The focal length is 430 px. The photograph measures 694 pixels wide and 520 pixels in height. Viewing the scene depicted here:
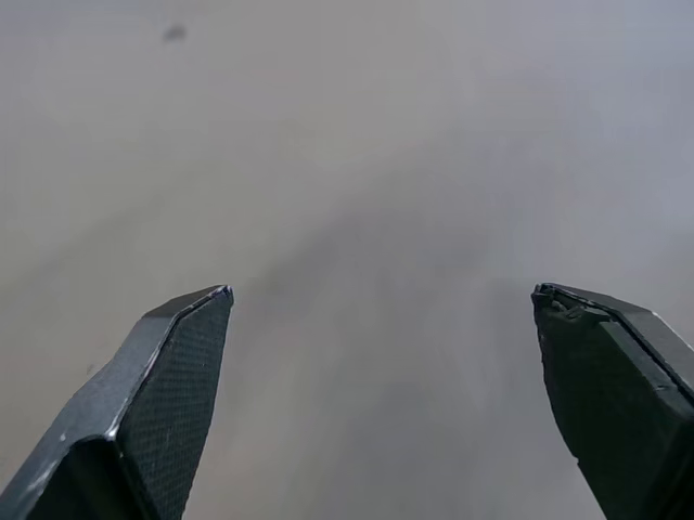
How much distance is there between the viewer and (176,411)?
70 mm

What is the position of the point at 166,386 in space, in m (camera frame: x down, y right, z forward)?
(0.020, -0.027, 0.067)

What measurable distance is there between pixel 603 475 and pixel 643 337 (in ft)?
0.08

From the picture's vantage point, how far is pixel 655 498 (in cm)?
6.1

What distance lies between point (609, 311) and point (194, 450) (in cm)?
7.8

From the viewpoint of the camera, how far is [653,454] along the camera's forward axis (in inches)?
2.40

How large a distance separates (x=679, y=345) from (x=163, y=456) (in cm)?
8.1

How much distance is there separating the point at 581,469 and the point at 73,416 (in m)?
0.08

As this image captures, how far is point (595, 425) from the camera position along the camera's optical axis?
74 millimetres

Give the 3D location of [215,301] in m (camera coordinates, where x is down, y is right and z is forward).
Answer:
(0.009, -0.027, 0.093)

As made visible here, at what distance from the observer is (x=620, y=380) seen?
0.07 meters

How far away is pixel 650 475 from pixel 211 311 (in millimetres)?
81

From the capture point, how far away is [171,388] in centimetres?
6.9

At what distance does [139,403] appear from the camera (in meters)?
0.06

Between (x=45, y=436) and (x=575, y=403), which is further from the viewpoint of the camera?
(x=575, y=403)

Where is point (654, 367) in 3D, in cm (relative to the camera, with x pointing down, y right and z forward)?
(1.6, 4.7, 6.4)

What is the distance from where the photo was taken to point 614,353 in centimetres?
6.9

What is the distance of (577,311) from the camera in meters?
0.08
